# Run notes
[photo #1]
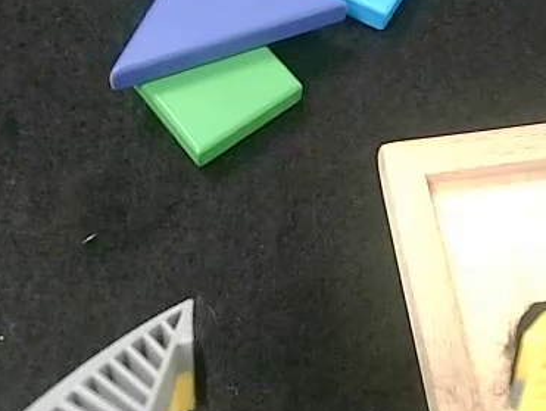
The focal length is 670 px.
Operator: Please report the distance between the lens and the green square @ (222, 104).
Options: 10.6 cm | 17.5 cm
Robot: 17.5 cm
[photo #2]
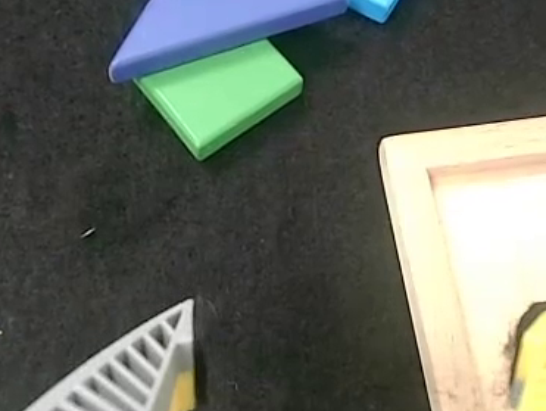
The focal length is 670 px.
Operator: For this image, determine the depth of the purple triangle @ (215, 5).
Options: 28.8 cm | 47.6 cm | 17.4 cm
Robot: 17.4 cm
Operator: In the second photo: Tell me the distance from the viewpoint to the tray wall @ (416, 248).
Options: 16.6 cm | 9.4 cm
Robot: 16.6 cm
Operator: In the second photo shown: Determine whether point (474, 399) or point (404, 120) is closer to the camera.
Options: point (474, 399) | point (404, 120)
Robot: point (474, 399)
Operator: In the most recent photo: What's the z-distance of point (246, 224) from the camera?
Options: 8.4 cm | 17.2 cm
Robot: 17.2 cm
